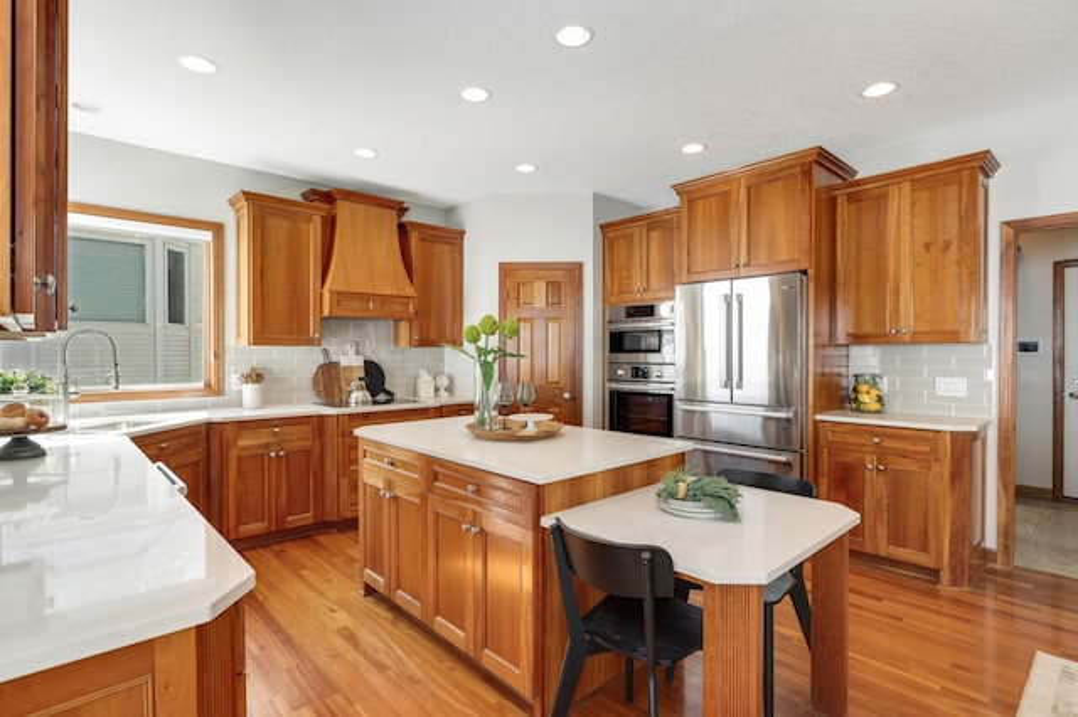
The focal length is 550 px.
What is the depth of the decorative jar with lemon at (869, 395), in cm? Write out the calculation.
Edges: (867, 373), (867, 413)
Actual size ~ 27.7 cm
Apparent size = 413 - 373 = 40 px
Depth = focal length * actual size / apparent size = 550 * 27.7 / 40 = 380.9 cm
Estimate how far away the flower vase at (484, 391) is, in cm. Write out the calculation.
Edges: (486, 361), (483, 428)
Actual size ~ 32.3 cm
Apparent size = sqrt((486 - 483)**2 + (428 - 361)**2) = 67 px
Depth = focal length * actual size / apparent size = 550 * 32.3 / 67 = 265.1 cm
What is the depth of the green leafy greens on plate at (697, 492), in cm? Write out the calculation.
Edges: (657, 489), (739, 502)
Actual size ~ 27.4 cm
Apparent size = sqrt((739 - 657)**2 + (502 - 489)**2) = 83 px
Depth = focal length * actual size / apparent size = 550 * 27.4 / 83 = 181.6 cm
